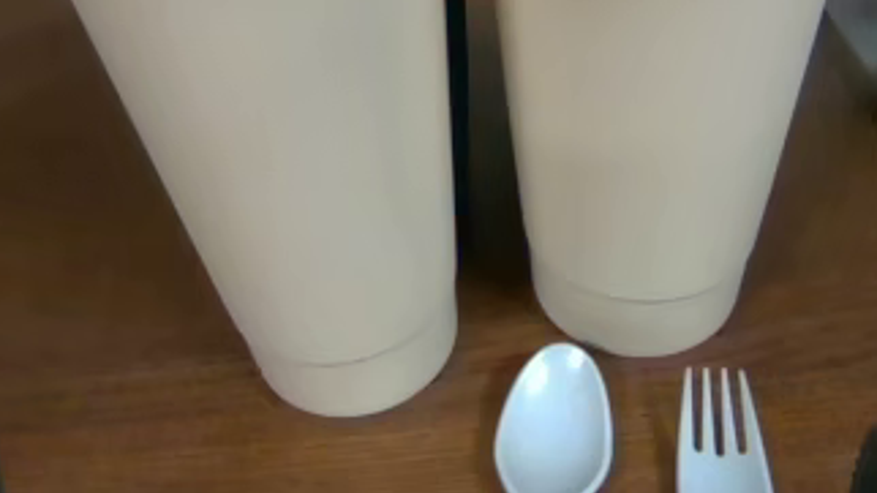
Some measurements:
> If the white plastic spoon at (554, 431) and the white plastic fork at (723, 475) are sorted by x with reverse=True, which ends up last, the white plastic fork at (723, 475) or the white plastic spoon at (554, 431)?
the white plastic spoon
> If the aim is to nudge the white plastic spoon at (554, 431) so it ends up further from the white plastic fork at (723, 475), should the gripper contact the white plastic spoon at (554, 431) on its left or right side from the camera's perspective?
right
